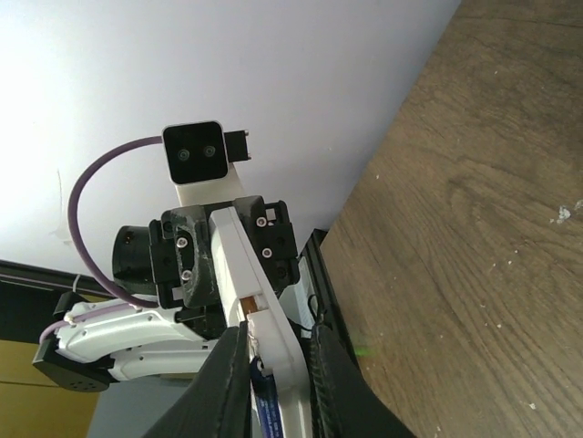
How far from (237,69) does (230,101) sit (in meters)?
0.06

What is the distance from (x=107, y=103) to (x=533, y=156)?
24.06 inches

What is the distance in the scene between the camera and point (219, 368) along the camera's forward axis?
7.3 cm

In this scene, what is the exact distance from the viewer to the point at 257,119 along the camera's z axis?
0.65 metres

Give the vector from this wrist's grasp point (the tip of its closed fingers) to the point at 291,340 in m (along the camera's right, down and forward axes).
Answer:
(-0.001, -0.001, 0.004)

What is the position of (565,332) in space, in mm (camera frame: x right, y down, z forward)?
(222, 91, 283)

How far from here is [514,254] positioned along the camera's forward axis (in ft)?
1.12

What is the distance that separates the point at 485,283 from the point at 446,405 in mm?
133

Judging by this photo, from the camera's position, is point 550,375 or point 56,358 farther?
point 56,358

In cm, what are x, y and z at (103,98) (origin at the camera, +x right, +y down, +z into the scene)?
(-30.8, -19.9, 58.2)

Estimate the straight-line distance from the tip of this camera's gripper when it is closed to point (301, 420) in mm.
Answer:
20

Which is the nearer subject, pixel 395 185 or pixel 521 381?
pixel 521 381

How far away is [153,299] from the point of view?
361mm

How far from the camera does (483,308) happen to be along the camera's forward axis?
35.7 centimetres

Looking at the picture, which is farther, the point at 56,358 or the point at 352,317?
the point at 352,317

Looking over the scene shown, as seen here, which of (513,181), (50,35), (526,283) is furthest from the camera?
(50,35)

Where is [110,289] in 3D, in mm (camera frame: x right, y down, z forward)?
(-158, 62, 311)

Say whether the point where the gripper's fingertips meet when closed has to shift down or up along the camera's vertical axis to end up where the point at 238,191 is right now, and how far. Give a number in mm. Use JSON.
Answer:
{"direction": "up", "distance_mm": 55}

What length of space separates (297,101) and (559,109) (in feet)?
1.33

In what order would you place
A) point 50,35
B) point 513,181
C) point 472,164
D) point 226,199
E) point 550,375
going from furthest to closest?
point 50,35
point 472,164
point 513,181
point 550,375
point 226,199

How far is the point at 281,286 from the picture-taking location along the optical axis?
246 millimetres

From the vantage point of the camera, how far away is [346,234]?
65.8 centimetres

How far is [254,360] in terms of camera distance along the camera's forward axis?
0.10 m

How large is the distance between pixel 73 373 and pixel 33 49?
0.47m

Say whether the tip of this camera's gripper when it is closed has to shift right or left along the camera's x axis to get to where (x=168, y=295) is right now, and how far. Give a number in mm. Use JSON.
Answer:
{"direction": "left", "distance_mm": 85}

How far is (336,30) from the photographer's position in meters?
0.58

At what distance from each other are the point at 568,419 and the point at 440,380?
127 millimetres
